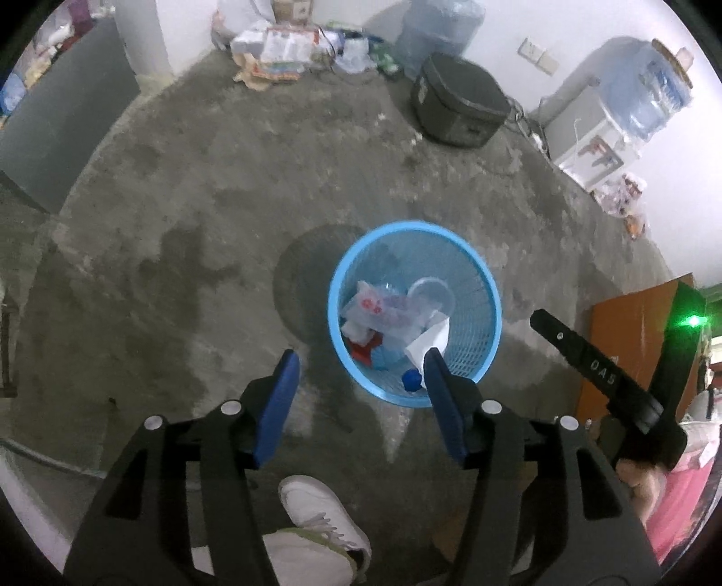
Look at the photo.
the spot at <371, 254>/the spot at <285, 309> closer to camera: The spot at <371, 254>
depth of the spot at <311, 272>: 55.2 cm
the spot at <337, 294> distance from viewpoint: 33.2 cm
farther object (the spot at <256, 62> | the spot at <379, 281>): The spot at <256, 62>
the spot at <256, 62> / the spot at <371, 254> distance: 77.7 cm
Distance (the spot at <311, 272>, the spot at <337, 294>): 23.4 cm
